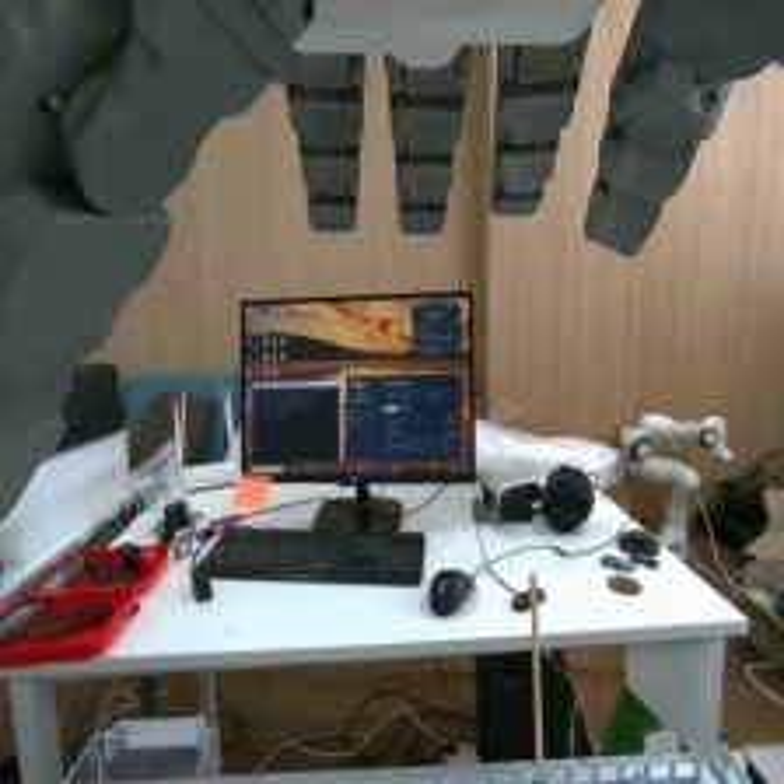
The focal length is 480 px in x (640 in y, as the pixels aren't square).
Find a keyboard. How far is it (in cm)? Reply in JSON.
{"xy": [239, 554], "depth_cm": 93.7}
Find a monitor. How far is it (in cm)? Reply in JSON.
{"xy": [344, 390], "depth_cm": 106.3}
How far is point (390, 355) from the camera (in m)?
1.055
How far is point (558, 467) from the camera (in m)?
1.076
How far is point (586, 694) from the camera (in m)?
1.670
